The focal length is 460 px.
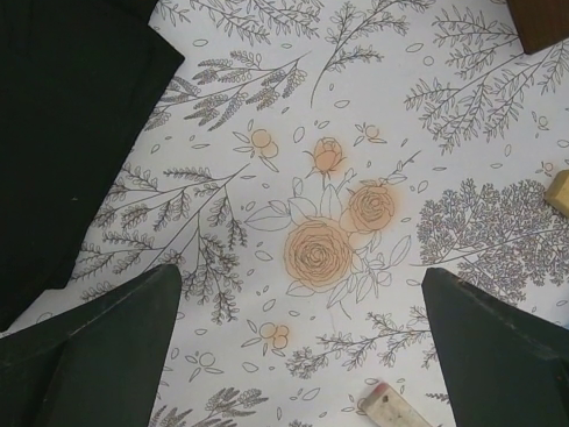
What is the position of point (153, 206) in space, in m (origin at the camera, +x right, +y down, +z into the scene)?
(-0.071, -0.004, 0.249)

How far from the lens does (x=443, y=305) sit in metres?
0.129

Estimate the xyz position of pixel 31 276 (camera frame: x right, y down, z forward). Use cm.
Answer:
(-12.7, 3.2, 23.2)

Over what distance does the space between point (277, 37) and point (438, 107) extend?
10.2cm

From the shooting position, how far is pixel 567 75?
0.908 ft

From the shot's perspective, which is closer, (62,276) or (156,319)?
(156,319)

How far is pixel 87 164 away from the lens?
0.234m

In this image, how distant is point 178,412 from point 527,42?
29.5cm

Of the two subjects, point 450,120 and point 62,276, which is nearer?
point 62,276

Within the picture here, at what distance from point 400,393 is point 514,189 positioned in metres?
0.142

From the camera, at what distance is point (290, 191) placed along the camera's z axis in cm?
25.8

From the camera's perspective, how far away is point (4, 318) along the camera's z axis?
233mm

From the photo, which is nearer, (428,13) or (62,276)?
(62,276)

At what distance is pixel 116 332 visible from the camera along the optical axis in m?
0.103

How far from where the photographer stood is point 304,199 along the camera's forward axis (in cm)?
25.8

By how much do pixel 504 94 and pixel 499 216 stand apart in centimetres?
7.4

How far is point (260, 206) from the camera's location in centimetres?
25.6
